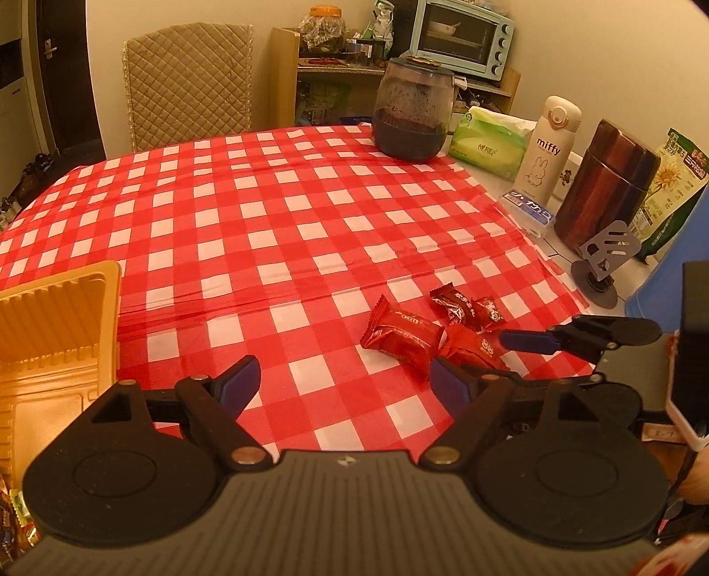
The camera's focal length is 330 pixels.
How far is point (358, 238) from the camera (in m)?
0.356
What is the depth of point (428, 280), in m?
0.322
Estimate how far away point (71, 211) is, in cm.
33.8
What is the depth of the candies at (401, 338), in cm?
26.0
